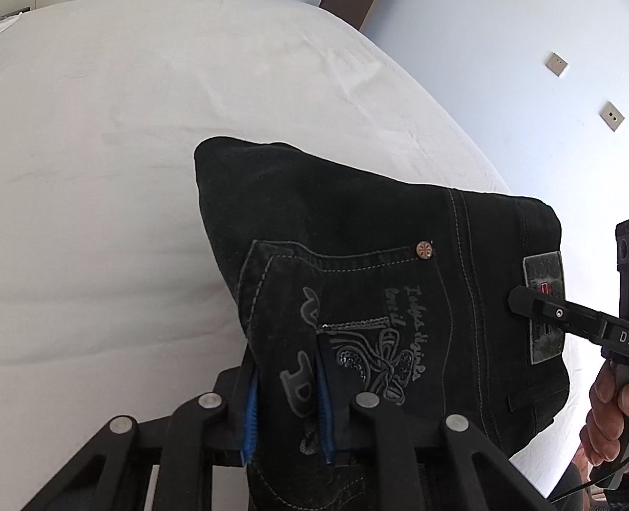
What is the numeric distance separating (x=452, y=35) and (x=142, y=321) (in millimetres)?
2352

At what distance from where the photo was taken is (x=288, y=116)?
1.080 feet

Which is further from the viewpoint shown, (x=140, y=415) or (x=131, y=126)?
(x=131, y=126)

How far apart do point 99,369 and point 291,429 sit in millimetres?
131

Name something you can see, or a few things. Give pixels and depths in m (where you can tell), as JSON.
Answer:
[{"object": "black jeans", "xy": [361, 239]}, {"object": "white bed", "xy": [67, 170], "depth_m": 0.190}]

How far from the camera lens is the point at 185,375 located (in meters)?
0.16

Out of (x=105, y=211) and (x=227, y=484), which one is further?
(x=105, y=211)

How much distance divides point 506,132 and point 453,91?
0.50 meters

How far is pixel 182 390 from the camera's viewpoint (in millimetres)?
152

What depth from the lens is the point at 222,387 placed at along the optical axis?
0.268 ft

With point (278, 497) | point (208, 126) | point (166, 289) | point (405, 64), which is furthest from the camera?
point (405, 64)

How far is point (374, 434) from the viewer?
0.06 meters

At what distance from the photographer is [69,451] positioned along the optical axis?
10.0cm

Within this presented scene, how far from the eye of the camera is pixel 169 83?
0.29m

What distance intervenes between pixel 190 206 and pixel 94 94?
8.84 inches

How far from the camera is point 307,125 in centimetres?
33.2

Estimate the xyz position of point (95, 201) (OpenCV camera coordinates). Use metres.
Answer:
(-0.173, -0.045, 0.189)

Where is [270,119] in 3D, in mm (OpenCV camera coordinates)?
(-48, -156, 315)
